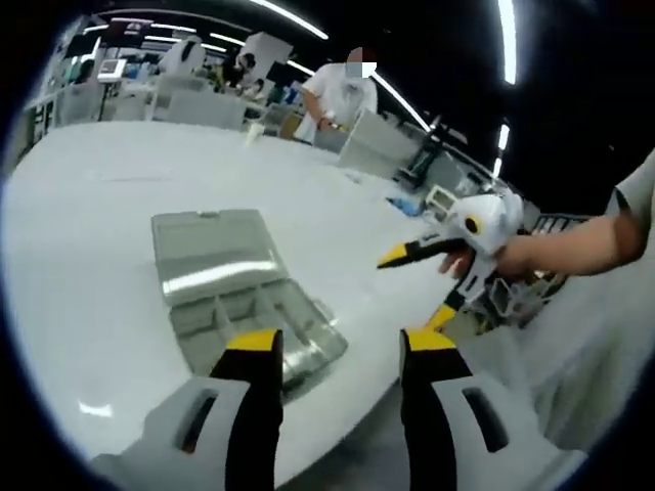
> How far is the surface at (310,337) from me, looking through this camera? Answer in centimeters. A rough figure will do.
Around 23 centimeters
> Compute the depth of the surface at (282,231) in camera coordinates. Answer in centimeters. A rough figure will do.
Around 44 centimeters
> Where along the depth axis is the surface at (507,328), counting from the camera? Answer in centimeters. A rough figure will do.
Around 20 centimeters
